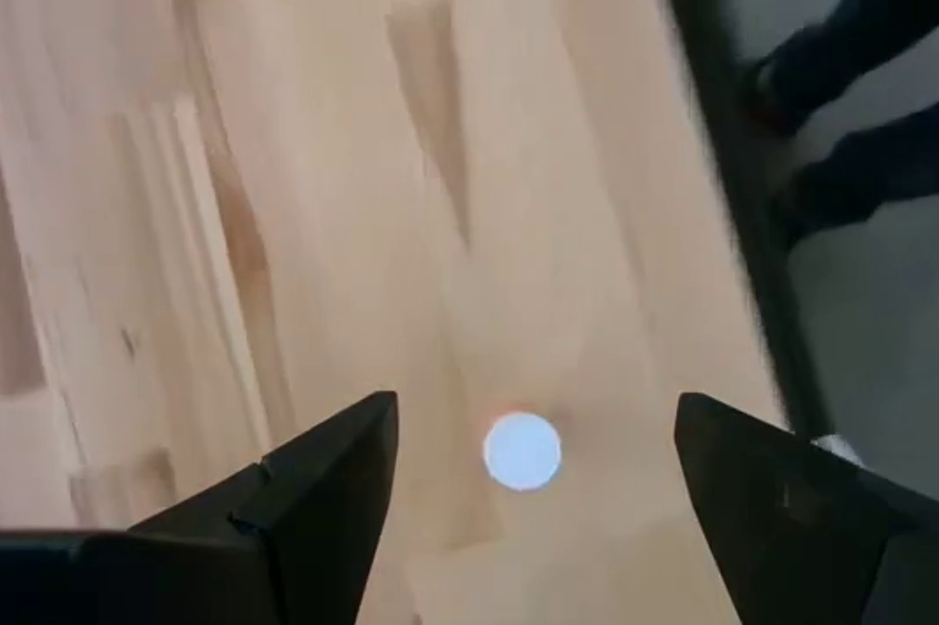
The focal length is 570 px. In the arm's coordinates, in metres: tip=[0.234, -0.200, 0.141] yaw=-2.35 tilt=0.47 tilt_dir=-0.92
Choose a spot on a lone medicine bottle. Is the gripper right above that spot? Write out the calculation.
Lone medicine bottle: pixel (522, 451)
Going straight down, the gripper lands at: (495, 402)
Offset right in the image ≈ 0.006 m
Offset up in the image ≈ -0.016 m
Image right, in the arm's axes = (cos(yaw), sin(yaw)) = (cos(-2.35), sin(-2.35)) = (-0.703, -0.711)
Image up, in the arm's axes = (-sin(yaw), cos(yaw)) = (0.711, -0.703)
Move = offset right * image right + offset up * image up = 0.006 * (-0.703, -0.711) + (-0.016) * (0.711, -0.703) = (-0.016, 0.007) m
Goal = tip + move = (0.234, -0.200) + (-0.016, 0.007) = (0.218, -0.193) m
Distance to move = sqrt((-0.016)^2 + 0.007^2) = 0.017 m
Lined up (within 0.02 m)? 0.017 < 0.02, so yes
